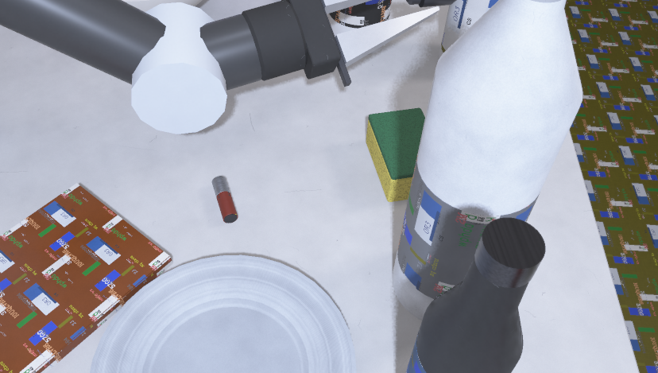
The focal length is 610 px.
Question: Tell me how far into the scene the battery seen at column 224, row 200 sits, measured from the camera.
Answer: ~57.8 cm.

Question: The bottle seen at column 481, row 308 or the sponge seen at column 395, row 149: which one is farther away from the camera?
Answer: The sponge.

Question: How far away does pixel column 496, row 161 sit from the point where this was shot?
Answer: ~35.8 cm.

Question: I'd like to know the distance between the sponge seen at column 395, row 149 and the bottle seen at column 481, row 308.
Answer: ~29.7 cm.

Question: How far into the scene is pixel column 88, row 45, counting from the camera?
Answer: ~50.5 cm.

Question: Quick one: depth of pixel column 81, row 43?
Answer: ~50.3 cm.

